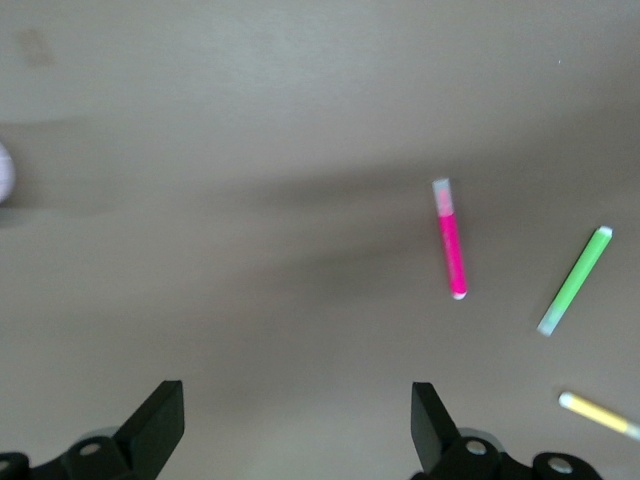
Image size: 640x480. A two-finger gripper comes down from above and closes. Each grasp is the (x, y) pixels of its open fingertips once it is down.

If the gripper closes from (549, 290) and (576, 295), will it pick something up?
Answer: Yes

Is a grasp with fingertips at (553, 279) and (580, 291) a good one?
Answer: Yes

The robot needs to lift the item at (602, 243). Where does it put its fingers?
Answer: [[555, 266], [595, 277]]

